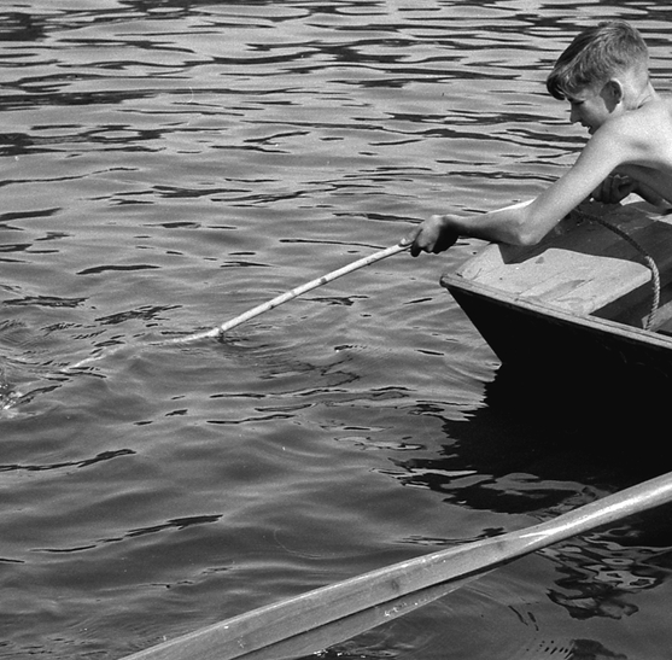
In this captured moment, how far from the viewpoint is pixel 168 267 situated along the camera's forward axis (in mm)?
9334

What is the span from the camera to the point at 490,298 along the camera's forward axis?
7.11 metres

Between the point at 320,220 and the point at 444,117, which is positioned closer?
the point at 320,220

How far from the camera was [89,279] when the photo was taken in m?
9.15

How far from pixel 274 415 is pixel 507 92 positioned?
6.61m

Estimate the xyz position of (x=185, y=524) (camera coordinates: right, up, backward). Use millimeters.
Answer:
(-568, -731, -6517)

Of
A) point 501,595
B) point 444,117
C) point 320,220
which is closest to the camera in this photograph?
point 501,595

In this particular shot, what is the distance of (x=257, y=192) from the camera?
10.8 m

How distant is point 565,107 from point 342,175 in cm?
253

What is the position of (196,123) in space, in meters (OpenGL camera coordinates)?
(-1.03, 1.52, -12.67)

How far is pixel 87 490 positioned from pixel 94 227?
353 cm

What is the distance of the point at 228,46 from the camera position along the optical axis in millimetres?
15604

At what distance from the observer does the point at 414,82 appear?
1398 cm

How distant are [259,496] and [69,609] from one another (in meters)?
1.11

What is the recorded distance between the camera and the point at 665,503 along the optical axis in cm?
572

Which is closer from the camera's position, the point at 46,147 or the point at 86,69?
the point at 46,147

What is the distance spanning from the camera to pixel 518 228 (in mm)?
7151

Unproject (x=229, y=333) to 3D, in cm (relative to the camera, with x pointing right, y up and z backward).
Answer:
(-52, -2, -841)

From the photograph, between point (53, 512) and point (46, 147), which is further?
point (46, 147)

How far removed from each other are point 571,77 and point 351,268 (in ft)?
4.91

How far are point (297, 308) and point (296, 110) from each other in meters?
4.51

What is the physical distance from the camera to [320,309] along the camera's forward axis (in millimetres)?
8790

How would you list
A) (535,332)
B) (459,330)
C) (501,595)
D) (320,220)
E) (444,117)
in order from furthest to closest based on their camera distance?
(444,117)
(320,220)
(459,330)
(535,332)
(501,595)
